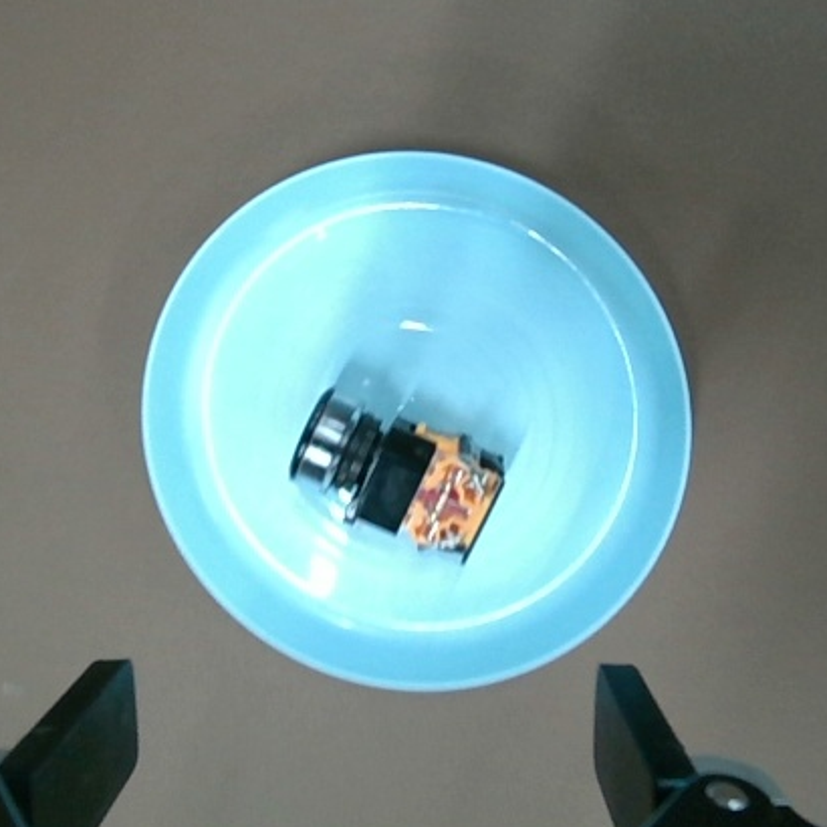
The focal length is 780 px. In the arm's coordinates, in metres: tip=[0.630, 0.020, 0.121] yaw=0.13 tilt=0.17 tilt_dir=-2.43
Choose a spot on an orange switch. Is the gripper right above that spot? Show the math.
Orange switch: at (398, 475)
Where the gripper would land: (424, 548)
Gap right in the image ≈ -0.008 m
Gap up in the image ≈ 0.025 m
Image right, in the arm's axes = (cos(yaw), sin(yaw)) = (cos(0.13), sin(0.13)) = (0.992, 0.130)
Image up, in the arm's axes = (-sin(yaw), cos(yaw)) = (-0.130, 0.992)
Move = gap right · image right + gap up · image up = -0.008 · (0.992, 0.130) + 0.025 · (-0.130, 0.992) = (-0.011, 0.024) m
Goal = tip + move = (0.630, 0.020) + (-0.011, 0.024) = (0.619, 0.044) m
Length of the move = √((-0.011)² + 0.024²) = 0.026 m
Lined up (within 0.02 m)? 0.026 ≥ 0.02, so no
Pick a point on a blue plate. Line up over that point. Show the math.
Blue plate: at (180, 390)
Where the gripper would land: (424, 548)
Gap right in the image ≈ -0.089 m
Gap up in the image ≈ 0.050 m
Image right, in the arm's axes = (cos(yaw), sin(yaw)) = (cos(0.13), sin(0.13)) = (0.992, 0.130)
Image up, in the arm's axes = (-sin(yaw), cos(yaw)) = (-0.130, 0.992)
Move = gap right · image right + gap up · image up = -0.089 · (0.992, 0.130) + 0.050 · (-0.130, 0.992) = (-0.095, 0.038) m
Goal = tip + move = (0.630, 0.020) + (-0.095, 0.038) = (0.535, 0.058) m
Length of the move = √((-0.095)² + 0.038²) = 0.102 m
Already lined up (within 0.02 m)? 0.102 ≥ 0.02, so no
